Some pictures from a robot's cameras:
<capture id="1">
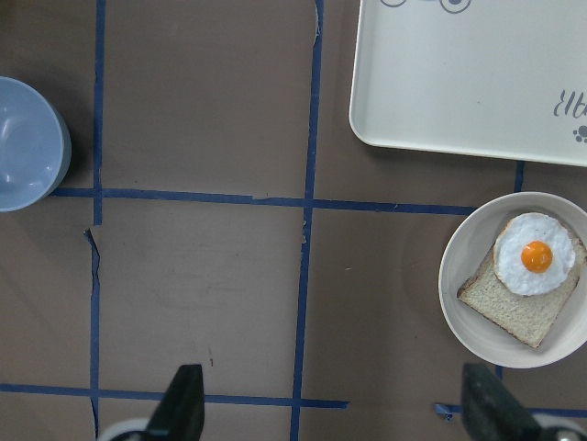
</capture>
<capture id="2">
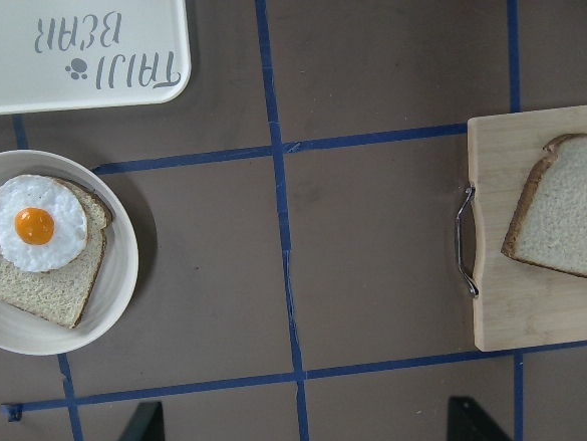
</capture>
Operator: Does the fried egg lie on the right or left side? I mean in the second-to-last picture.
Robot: right
